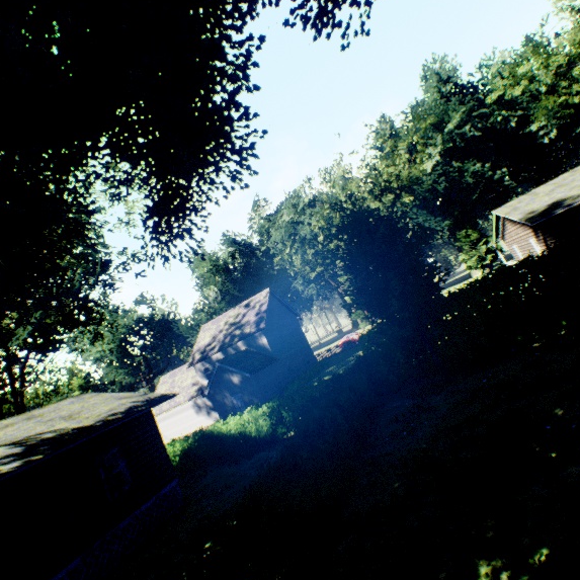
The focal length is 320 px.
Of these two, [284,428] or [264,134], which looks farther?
[284,428]

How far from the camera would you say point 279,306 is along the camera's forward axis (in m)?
40.9

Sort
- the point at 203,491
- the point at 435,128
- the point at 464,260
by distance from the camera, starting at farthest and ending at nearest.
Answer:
1. the point at 464,260
2. the point at 435,128
3. the point at 203,491

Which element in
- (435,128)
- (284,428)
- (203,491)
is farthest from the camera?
(435,128)

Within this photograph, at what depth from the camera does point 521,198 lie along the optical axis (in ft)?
82.0

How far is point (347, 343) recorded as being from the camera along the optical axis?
46.1 m

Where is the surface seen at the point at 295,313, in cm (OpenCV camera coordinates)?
(66, 308, 4316)

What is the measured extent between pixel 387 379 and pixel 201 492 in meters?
9.99

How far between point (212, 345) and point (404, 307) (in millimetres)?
29005

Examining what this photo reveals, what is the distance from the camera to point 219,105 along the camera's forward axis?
1087cm

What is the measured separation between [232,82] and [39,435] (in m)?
15.1

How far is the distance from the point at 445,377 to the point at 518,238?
59.7 feet

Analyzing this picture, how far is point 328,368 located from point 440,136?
51.5 metres

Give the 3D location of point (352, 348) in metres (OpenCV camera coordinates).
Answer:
(8.47, 7.92, 44.28)

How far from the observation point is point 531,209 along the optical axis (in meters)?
22.1

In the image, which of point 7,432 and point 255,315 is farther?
point 255,315

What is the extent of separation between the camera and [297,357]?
38.2m

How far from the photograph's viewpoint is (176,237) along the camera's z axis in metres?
12.2

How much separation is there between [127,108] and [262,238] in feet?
222

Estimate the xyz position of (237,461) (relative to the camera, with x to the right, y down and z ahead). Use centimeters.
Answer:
(-276, 893, 1721)

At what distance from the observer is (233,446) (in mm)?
19147

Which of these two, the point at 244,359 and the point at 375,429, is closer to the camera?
the point at 375,429

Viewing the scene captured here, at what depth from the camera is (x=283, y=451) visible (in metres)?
9.01
